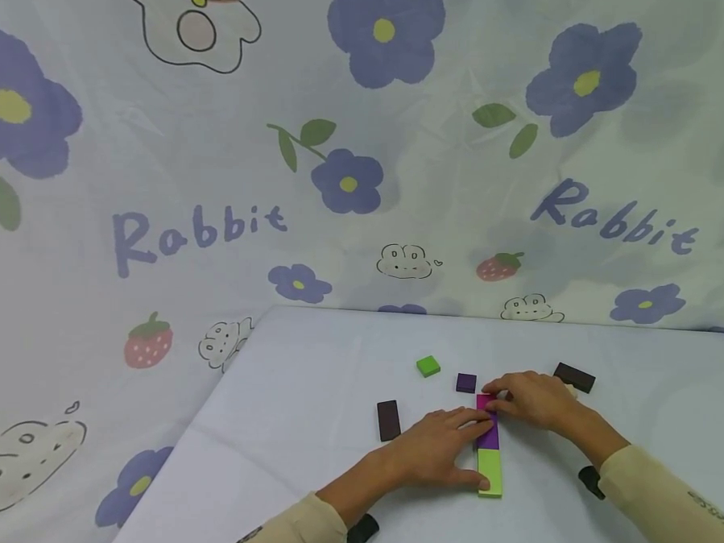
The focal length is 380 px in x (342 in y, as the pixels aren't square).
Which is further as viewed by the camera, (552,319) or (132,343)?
(552,319)

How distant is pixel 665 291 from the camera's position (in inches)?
21.49

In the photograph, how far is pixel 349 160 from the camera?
0.513 metres

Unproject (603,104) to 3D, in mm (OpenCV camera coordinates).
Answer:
(265, -207, 378)

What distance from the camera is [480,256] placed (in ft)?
1.879

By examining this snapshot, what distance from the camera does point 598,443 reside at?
36.8 centimetres

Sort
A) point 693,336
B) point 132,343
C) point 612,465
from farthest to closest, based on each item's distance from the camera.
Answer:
1. point 693,336
2. point 132,343
3. point 612,465

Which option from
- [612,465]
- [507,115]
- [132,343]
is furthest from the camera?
[132,343]

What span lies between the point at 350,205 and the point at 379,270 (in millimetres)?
148

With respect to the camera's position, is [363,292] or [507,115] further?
[363,292]

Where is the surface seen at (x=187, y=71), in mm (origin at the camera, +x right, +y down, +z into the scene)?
(-179, -235, 446)

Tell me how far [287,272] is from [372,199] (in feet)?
0.857

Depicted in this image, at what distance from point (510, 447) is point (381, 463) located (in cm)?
19.6

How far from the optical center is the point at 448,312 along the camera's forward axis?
2.329 feet

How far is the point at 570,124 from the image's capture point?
15.72 inches

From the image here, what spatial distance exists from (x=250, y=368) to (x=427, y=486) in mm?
386

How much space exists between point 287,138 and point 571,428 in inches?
21.03

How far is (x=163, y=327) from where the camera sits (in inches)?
22.23

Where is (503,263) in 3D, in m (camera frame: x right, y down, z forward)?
(0.228, -0.015, 0.578)

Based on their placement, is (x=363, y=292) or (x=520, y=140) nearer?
(x=520, y=140)

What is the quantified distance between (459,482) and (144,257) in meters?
0.486

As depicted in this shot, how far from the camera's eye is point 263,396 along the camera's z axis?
63.9 centimetres

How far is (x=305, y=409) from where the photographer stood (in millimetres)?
604
